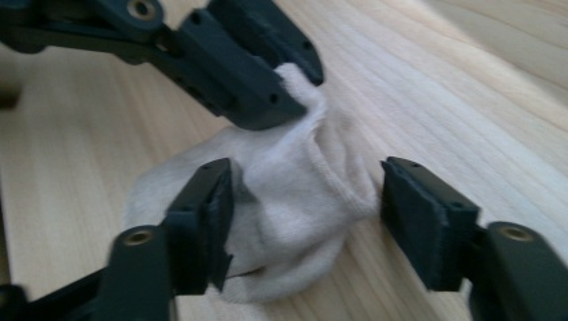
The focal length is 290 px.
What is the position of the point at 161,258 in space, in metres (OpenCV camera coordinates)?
(-0.023, 0.019, 0.055)

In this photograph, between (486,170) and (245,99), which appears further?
(486,170)

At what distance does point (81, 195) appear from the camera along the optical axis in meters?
0.143

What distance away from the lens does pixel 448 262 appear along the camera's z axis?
62 mm

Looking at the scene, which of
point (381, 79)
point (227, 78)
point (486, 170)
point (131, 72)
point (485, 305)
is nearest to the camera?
point (485, 305)

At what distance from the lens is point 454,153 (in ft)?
0.357

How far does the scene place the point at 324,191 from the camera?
0.242 feet

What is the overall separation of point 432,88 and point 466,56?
21 mm

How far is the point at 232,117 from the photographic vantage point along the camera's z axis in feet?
0.293

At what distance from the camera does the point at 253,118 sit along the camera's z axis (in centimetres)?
8.6

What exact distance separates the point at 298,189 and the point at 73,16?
0.220ft

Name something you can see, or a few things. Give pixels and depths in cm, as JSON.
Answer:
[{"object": "sock", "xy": [295, 201], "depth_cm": 8.2}]

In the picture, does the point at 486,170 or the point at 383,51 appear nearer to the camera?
the point at 486,170

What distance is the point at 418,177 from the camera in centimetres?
7.4

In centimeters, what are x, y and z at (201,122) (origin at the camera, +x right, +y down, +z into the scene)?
(-4.0, -1.8, 14.1)

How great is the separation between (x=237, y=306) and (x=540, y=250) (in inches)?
3.61

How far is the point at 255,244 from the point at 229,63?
4.9 cm

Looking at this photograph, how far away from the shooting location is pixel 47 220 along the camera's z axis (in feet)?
0.466
